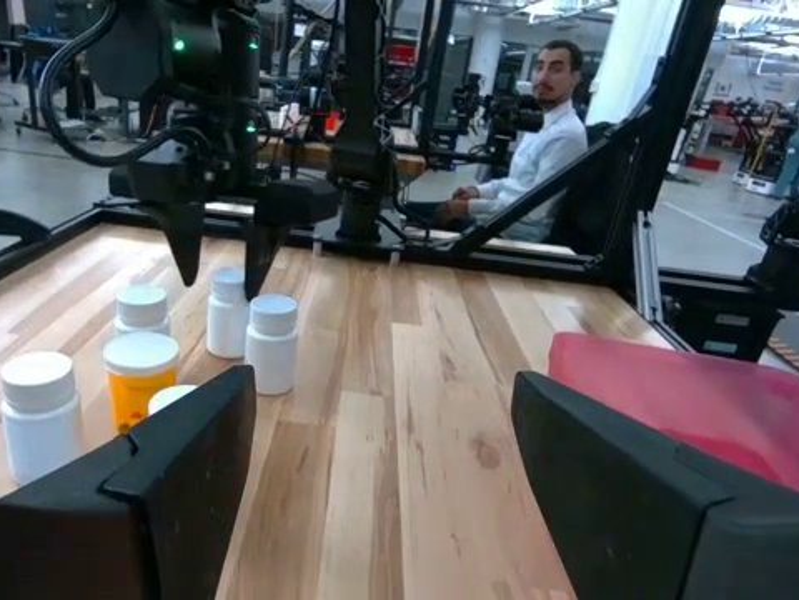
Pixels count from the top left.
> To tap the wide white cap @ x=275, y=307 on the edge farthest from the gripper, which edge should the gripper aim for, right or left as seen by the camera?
left
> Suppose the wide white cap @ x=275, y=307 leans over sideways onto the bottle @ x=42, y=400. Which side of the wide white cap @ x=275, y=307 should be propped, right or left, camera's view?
left
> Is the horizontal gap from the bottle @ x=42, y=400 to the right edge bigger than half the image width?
yes
